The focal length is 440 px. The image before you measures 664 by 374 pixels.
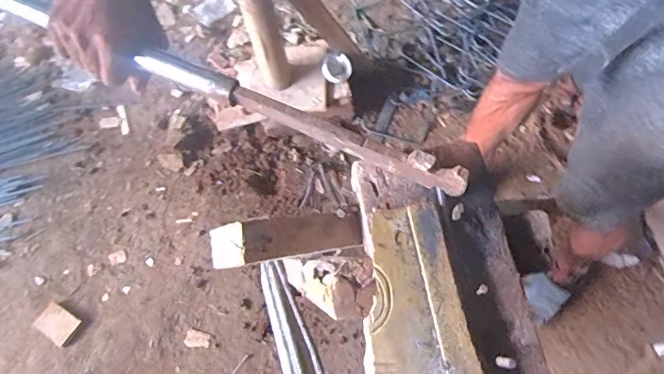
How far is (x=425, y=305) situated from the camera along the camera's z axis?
339mm

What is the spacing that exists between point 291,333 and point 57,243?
822 millimetres

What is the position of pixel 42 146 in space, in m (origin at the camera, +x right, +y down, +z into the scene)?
(-0.830, -0.115, 1.273)

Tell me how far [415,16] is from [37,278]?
1.323m

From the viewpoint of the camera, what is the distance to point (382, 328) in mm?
331

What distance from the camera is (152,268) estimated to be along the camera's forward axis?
3.671 feet

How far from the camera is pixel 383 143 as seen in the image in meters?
1.299

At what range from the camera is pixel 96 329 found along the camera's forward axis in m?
1.058

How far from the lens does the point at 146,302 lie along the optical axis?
3.537ft

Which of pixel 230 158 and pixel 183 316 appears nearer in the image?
pixel 183 316

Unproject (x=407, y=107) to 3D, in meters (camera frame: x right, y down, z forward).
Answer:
(0.225, -0.238, 1.325)

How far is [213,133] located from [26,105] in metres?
0.577

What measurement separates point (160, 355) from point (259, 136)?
1.997 feet

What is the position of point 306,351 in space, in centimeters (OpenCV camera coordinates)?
(-3.7, 24.2, 65.2)

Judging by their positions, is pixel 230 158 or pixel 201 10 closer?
pixel 230 158

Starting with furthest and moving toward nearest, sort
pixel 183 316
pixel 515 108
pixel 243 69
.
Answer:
pixel 243 69 > pixel 183 316 > pixel 515 108

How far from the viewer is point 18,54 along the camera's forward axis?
4.622ft

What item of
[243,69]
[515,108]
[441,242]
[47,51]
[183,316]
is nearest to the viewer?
[441,242]

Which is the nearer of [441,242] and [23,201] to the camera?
[441,242]

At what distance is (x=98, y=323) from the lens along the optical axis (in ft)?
3.491

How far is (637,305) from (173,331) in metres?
1.173

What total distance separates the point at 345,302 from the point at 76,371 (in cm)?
92.8

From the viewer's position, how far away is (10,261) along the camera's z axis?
3.786 ft
